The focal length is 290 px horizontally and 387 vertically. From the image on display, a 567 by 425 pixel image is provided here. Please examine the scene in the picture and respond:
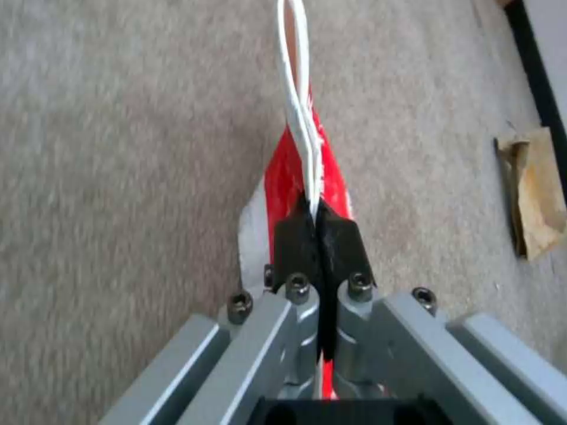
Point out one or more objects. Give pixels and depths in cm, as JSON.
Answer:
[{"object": "cup", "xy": [308, 153], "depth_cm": 13.0}, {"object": "tan paper", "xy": [535, 191], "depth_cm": 48.4}]

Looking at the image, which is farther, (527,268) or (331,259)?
(527,268)

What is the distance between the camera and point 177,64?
0.16 meters

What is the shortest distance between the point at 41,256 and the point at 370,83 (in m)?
0.29

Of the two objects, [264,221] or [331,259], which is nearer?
[331,259]

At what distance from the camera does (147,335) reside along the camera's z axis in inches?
4.90

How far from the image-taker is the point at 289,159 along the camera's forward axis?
0.15 m

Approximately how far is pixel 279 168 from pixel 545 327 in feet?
1.91

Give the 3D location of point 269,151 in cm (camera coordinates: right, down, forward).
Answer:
(-0.9, -3.1, 19.3)

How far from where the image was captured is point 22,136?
113 millimetres

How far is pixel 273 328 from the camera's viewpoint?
0.07 meters

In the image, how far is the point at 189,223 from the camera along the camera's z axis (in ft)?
0.48

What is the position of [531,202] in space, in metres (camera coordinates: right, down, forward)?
(0.414, -0.013, 0.478)

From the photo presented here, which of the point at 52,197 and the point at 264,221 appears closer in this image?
the point at 52,197

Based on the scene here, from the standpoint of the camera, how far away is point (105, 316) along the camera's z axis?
0.12 meters

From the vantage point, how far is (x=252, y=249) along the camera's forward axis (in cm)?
15.6

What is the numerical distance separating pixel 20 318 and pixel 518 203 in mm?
618

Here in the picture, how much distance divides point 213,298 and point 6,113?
0.332 ft
